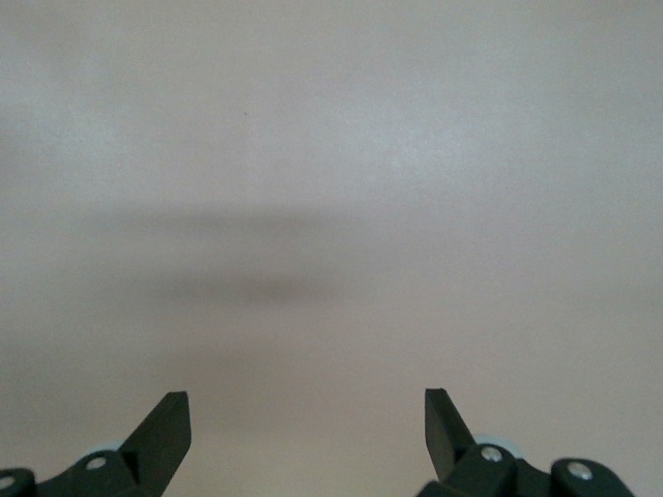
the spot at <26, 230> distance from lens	56.5 cm
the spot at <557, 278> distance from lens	55.8 cm
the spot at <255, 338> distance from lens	58.8 cm
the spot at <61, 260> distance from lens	57.2 cm
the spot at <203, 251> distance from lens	56.6 cm
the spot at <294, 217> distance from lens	55.3 cm
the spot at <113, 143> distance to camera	54.0 cm
